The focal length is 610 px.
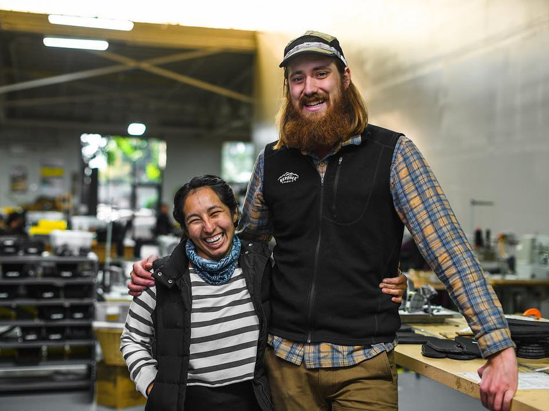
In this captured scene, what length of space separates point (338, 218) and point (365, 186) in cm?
11

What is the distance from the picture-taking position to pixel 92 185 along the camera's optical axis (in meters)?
18.8

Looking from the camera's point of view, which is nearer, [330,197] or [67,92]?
[330,197]

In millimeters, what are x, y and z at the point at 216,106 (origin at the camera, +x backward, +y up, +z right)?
(-18233, 2957, -1750)

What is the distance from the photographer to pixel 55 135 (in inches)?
731

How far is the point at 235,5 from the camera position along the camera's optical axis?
37.9 feet

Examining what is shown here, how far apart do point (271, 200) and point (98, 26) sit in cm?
870

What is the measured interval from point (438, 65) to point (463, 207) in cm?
150

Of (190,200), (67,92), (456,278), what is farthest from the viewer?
(67,92)

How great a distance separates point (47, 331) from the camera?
505 cm

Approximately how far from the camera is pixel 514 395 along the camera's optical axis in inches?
57.3

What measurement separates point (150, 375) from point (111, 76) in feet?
48.3

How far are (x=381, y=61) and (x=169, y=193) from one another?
43.4 ft

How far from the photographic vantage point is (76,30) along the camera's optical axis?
11.2 m

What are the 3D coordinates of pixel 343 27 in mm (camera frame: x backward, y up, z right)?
(-8174, 2388, 927)

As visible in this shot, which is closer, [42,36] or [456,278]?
[456,278]

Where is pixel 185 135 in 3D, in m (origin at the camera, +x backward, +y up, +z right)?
(-19.67, 2.28, -2.86)

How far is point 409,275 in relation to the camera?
220 inches

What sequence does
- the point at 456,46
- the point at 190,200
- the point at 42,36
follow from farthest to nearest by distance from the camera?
the point at 42,36
the point at 456,46
the point at 190,200

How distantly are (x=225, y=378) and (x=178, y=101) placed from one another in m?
17.2

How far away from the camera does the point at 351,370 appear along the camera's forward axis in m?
1.58

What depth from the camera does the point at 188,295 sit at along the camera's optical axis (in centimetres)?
177

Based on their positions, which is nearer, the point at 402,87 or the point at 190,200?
the point at 190,200
